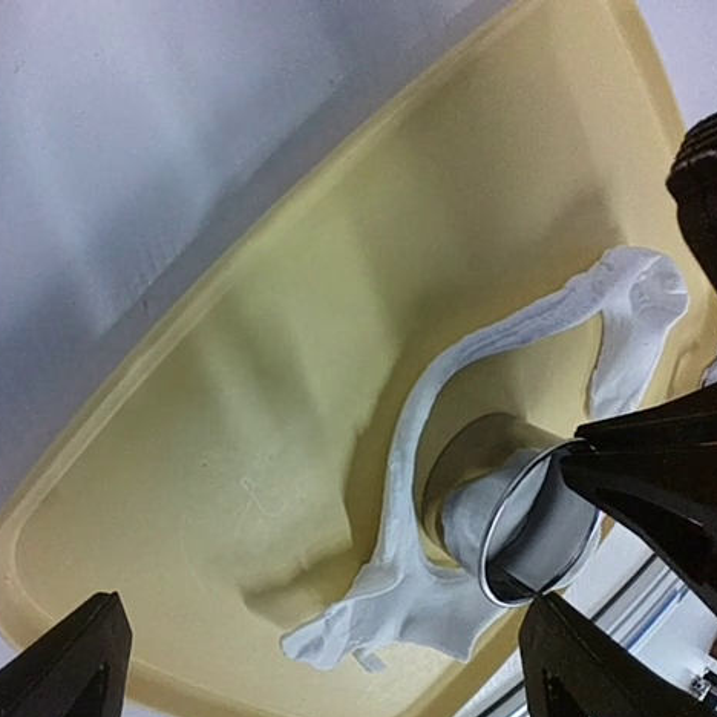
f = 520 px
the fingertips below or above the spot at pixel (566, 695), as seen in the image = above
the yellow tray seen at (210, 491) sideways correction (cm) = left: 3.3
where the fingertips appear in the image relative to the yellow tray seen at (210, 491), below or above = below
